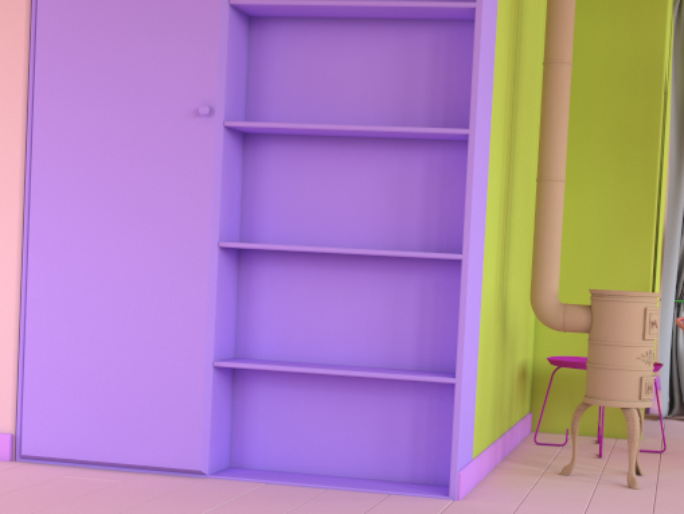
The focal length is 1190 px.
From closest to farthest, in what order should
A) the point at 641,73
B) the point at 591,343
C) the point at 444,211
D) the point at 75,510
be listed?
the point at 75,510, the point at 444,211, the point at 591,343, the point at 641,73

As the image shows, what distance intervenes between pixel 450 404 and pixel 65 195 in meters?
1.75

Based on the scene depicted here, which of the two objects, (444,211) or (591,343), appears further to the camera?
(591,343)

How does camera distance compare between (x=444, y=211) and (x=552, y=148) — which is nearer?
(x=444, y=211)

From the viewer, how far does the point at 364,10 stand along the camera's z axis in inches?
185

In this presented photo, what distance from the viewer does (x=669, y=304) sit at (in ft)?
24.7

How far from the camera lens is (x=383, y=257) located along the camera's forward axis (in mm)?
4813

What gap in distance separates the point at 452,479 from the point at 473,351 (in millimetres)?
521

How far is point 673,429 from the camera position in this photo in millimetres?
6912

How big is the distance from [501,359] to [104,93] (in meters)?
2.08

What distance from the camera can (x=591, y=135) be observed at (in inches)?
257

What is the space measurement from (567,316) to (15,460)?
238cm

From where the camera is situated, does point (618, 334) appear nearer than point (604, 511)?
No

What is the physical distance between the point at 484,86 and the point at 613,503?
169 centimetres

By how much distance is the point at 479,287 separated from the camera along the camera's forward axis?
15.5 ft

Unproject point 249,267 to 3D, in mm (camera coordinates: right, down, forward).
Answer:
(-377, 44, 4970)

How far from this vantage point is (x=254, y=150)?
4973 mm

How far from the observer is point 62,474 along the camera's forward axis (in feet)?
15.5

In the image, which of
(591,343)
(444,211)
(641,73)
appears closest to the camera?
(444,211)

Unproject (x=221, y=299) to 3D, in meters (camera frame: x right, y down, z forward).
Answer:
(-0.48, 0.17, 4.82)

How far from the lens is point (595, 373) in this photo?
502cm

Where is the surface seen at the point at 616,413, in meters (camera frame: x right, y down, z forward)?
(1.51, 0.86, 6.44)

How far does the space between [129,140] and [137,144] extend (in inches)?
1.5
